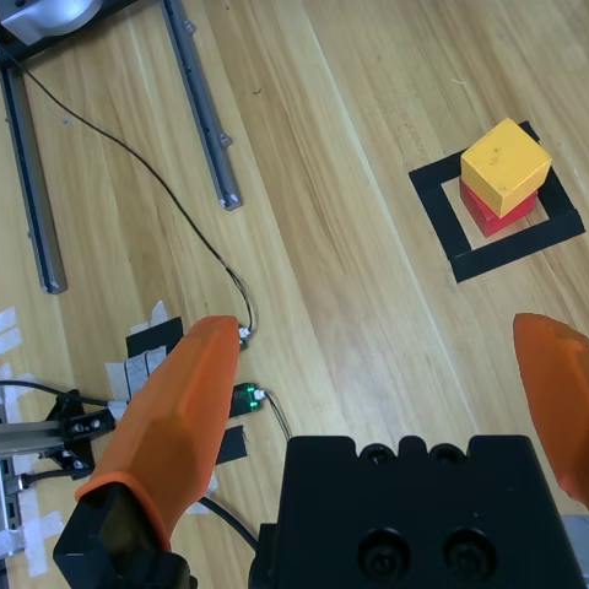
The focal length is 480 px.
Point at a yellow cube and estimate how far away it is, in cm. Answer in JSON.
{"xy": [507, 166], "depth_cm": 29.7}
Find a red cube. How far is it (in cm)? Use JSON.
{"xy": [490, 223], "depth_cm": 34.7}
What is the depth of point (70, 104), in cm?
48.9
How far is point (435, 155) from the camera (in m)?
0.395
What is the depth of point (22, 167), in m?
0.467
